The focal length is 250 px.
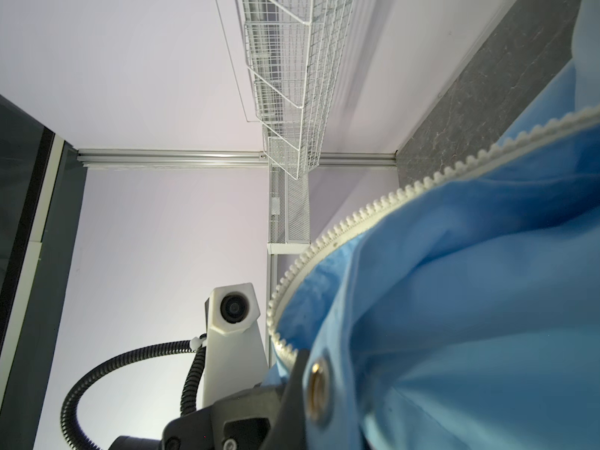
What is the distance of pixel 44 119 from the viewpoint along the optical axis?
0.642 metres

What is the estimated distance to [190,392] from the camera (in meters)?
0.156

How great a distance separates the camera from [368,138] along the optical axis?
0.710 metres

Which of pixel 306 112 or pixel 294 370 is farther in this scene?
pixel 306 112

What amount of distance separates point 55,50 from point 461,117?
735 mm

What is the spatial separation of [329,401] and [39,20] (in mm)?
637

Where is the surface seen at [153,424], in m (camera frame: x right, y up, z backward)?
(-0.345, -0.442, -0.637)

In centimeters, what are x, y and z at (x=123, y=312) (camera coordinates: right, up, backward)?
(-45.6, -21.3, -69.4)

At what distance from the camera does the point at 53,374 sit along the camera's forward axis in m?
0.662

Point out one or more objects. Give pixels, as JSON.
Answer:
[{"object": "stiffer white zipper", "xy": [379, 203]}]

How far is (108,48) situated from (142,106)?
0.471ft

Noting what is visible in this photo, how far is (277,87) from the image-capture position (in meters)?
0.517

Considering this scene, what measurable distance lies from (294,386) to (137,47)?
572 millimetres

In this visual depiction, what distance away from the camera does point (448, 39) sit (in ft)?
1.396

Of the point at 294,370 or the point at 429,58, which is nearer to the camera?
the point at 294,370

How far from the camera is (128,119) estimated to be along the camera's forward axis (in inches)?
24.89

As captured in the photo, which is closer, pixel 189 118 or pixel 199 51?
pixel 199 51

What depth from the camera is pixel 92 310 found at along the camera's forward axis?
696mm
